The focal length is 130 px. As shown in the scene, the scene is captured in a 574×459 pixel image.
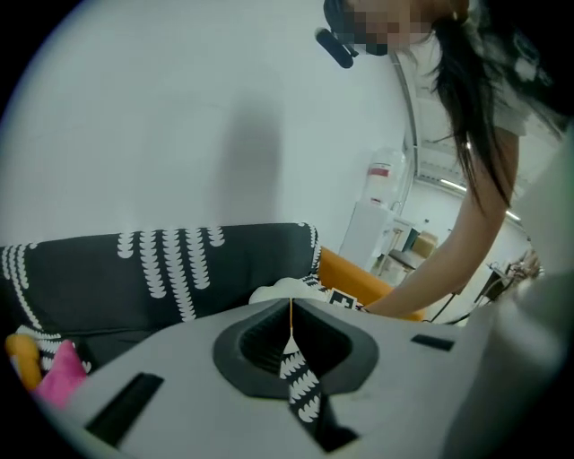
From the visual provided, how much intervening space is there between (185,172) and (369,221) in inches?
45.25

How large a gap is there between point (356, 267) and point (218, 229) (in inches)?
24.29

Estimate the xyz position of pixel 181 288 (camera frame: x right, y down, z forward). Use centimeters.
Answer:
(-31.8, 17.3, 32.4)

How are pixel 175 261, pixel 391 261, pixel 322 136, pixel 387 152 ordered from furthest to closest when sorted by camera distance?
pixel 391 261
pixel 387 152
pixel 322 136
pixel 175 261

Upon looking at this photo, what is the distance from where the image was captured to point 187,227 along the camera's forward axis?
0.37m

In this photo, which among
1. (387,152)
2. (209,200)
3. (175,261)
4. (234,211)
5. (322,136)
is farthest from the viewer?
(387,152)

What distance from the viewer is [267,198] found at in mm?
527

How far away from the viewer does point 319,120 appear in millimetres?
524

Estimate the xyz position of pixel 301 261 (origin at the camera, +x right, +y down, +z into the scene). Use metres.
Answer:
(0.065, 0.150, 0.642)

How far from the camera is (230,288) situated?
42.9 centimetres

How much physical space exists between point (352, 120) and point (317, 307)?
1011 mm

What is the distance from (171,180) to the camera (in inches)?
11.63

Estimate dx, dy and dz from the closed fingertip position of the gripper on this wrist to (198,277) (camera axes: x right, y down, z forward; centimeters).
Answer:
(-28.2, 9.1, 24.8)

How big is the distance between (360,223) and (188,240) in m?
1.13

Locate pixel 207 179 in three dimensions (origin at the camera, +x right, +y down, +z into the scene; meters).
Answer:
(-0.245, -0.155, 0.362)

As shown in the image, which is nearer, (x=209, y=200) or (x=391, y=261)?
(x=209, y=200)

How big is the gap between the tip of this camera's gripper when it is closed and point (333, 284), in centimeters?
61.1

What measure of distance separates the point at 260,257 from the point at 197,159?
0.39 metres

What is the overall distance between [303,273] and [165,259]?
0.57 metres

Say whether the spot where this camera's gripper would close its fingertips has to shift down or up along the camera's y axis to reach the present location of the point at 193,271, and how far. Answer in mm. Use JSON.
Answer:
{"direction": "down", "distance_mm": 69}

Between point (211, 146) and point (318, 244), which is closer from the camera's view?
point (211, 146)

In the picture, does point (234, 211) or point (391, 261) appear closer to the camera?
point (234, 211)

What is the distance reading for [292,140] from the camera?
489 mm

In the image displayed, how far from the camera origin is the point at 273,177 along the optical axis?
0.51 metres

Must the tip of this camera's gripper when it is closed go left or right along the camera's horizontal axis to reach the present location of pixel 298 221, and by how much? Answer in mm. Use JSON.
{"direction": "right", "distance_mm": 43}

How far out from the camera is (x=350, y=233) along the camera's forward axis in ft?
3.65

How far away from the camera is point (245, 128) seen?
36.6 cm
